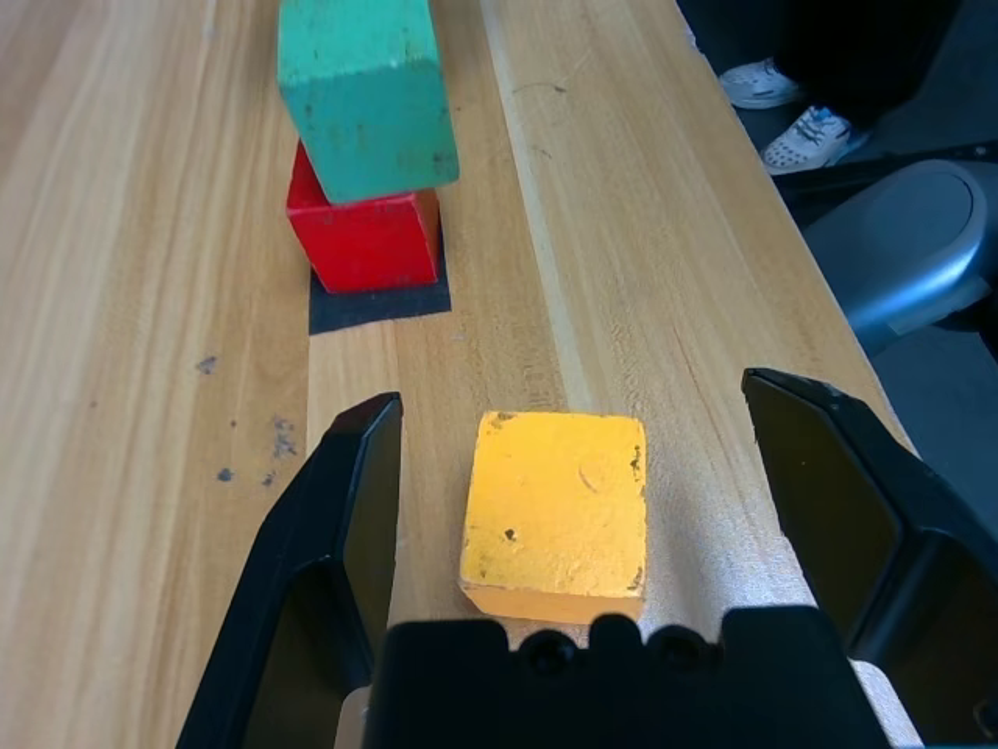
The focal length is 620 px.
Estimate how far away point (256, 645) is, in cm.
6.7
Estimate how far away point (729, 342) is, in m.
0.19
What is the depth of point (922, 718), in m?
0.08
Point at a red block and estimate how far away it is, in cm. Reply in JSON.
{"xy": [365, 245], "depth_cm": 19.5}
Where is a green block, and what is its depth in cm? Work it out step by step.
Position in the image: (359, 61)
Opposite edges: (288, 107), (441, 78)
Size in pixels = √((441 - 288)² + (107 - 78)²) = 156 px
Real size ≈ 3.9 cm
Distance = focal length × real size / size in pixels = 620 × 3.9 / 156 = 15.5 cm
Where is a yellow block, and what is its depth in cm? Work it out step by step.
Position in the image: (555, 531)
Opposite edges: (466, 513), (644, 522)
Size in pixels = √((644 - 466)² + (522 - 513)²) = 178 px
Real size ≈ 3.7 cm
Distance = focal length × real size / size in pixels = 620 × 3.7 / 178 = 12.9 cm
